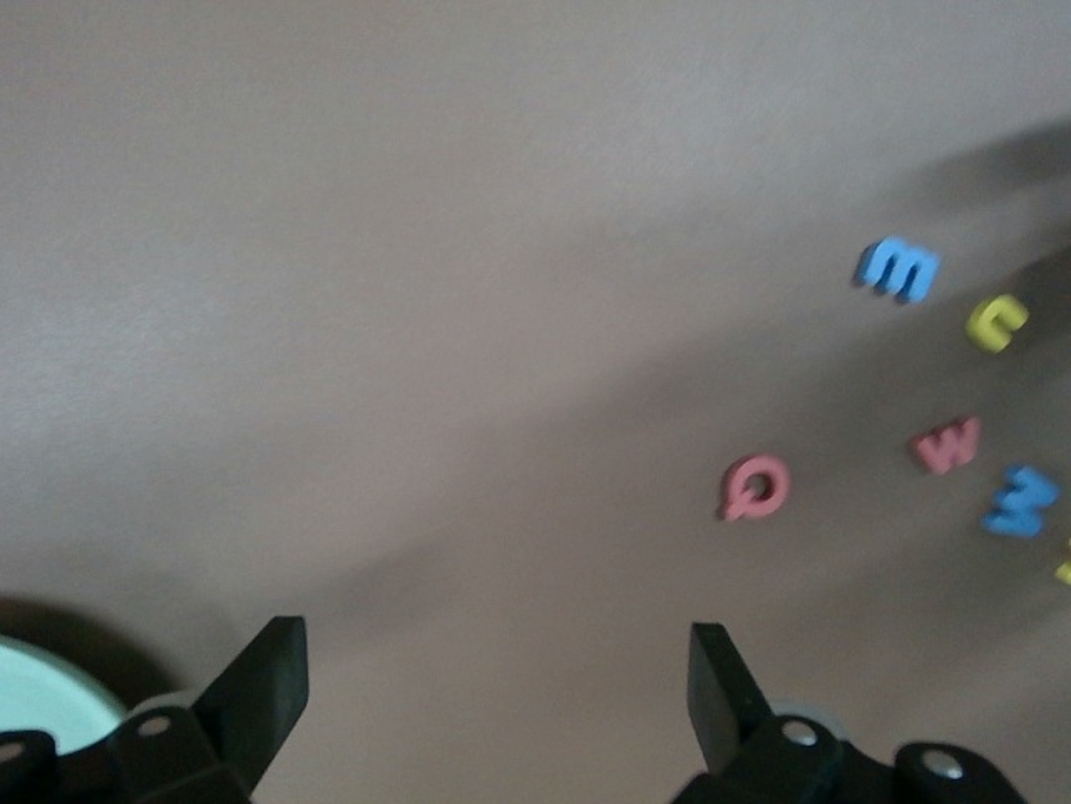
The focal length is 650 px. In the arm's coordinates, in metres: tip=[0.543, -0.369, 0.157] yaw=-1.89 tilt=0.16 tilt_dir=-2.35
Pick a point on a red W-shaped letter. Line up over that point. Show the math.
Red W-shaped letter: pixel (946, 448)
Going straight down, the gripper lands at: (472, 484)
Gap right in the image ≈ 0.259 m
Gap up in the image ≈ 0.004 m
Image right, in the arm's axes = (cos(yaw), sin(yaw)) = (cos(-1.89), sin(-1.89)) = (-0.314, -0.949)
Image up, in the arm's axes = (-sin(yaw), cos(yaw)) = (0.949, -0.314)
Move = gap right · image right + gap up · image up = 0.259 · (-0.314, -0.949) + 0.004 · (0.949, -0.314) = (-0.078, -0.247) m
New position = tip + move = (0.543, -0.369) + (-0.078, -0.247) = (0.465, -0.616) m
Distance to move = √((-0.078)² + (-0.247)²) = 0.259 m
Lined up to begin with (within 0.02 m)? 0.259 ≥ 0.02, so no
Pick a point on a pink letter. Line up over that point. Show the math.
Pink letter: pixel (742, 503)
Going straight down, the gripper lands at: (472, 484)
Gap right in the image ≈ 0.140 m
Gap up in the image ≈ -0.018 m
Image right, in the arm's axes = (cos(yaw), sin(yaw)) = (cos(-1.89), sin(-1.89)) = (-0.314, -0.949)
Image up, in the arm's axes = (-sin(yaw), cos(yaw)) = (0.949, -0.314)
Move = gap right · image right + gap up · image up = 0.140 · (-0.314, -0.949) + (-0.018) · (0.949, -0.314) = (-0.061, -0.127) m
New position = tip + move = (0.543, -0.369) + (-0.061, -0.127) = (0.482, -0.496) m
Distance to move = √((-0.061)² + (-0.127)²) = 0.141 m
Lined up to begin with (within 0.02 m)? 0.141 ≥ 0.02, so no
